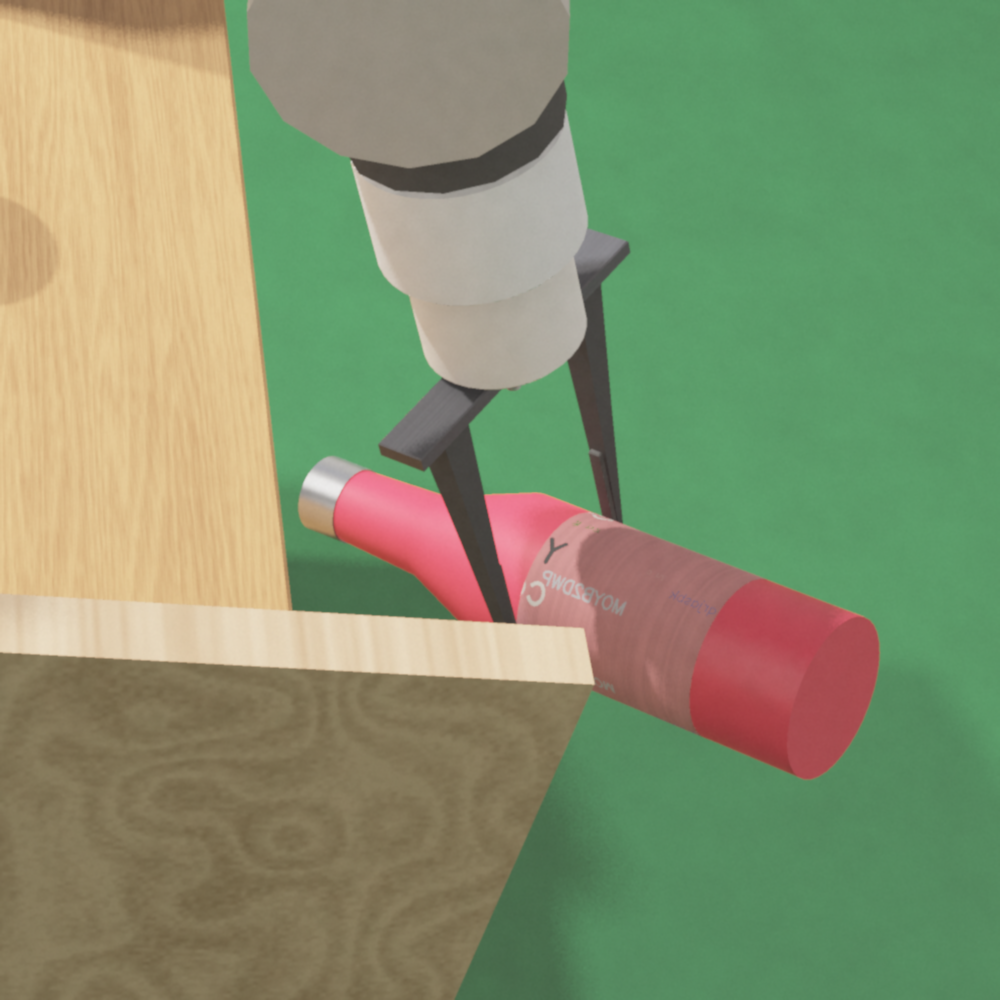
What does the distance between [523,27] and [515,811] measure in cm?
22.7

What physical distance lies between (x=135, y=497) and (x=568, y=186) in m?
0.309

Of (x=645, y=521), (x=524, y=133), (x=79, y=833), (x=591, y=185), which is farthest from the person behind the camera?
(x=591, y=185)

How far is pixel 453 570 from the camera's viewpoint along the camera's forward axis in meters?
1.094

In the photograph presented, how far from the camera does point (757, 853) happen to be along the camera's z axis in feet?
6.539

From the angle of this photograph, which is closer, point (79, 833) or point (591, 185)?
point (79, 833)

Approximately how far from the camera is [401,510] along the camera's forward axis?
3.681 feet

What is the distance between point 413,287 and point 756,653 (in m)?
0.178

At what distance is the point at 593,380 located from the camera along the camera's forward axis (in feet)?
3.473

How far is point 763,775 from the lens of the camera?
204.0cm

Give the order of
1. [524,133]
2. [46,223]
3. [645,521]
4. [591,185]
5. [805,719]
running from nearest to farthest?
[524,133]
[805,719]
[46,223]
[645,521]
[591,185]

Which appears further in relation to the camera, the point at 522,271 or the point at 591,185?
the point at 591,185

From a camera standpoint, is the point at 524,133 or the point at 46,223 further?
the point at 46,223

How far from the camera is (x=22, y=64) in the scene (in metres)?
1.348

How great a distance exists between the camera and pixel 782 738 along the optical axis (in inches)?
40.12

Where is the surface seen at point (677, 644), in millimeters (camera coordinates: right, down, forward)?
(61, 50, 1038)

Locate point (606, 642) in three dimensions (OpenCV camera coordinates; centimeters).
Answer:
(3.7, 5.0, 105.4)

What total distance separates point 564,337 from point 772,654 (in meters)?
0.131

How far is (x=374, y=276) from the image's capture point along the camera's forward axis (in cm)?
227.2

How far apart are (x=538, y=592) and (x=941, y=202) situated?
1.509 meters

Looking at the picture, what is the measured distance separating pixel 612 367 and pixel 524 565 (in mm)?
1207

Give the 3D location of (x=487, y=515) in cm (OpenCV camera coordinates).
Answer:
(-0.4, 0.5, 103.0)

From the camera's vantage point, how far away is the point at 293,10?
2.817 feet
